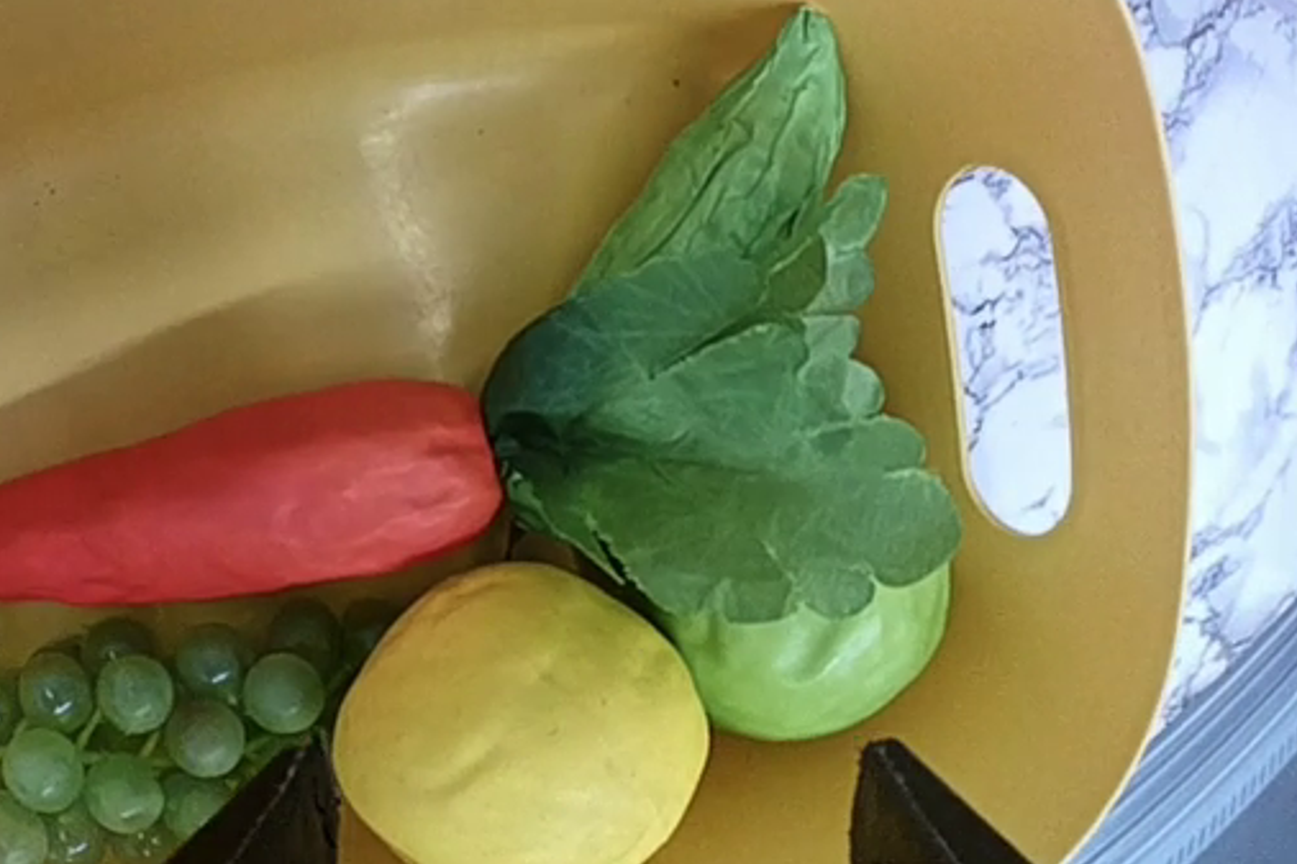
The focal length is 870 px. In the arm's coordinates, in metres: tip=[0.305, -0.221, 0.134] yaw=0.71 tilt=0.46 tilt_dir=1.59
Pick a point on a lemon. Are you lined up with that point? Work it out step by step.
Lemon: pixel (524, 729)
Where the gripper would land: (482, 599)
Offset right in the image ~ 0.002 m
Offset up in the image ~ -0.019 m
Image right, in the arm's axes = (cos(yaw), sin(yaw)) = (cos(0.71), sin(0.71)) = (0.758, 0.652)
Image up, in the arm's axes = (-sin(yaw), cos(yaw)) = (-0.652, 0.758)
Move = offset right * image right + offset up * image up = 0.002 * (0.758, 0.652) + (-0.019) * (-0.652, 0.758) = (0.014, -0.013) m
New position = tip + move = (0.305, -0.221) + (0.014, -0.013) = (0.319, -0.234) m
Length of the move = sqrt(0.014**2 + (-0.013)**2) = 0.019 m
Lined up (within 0.02 m)? 0.019 < 0.02, so yes
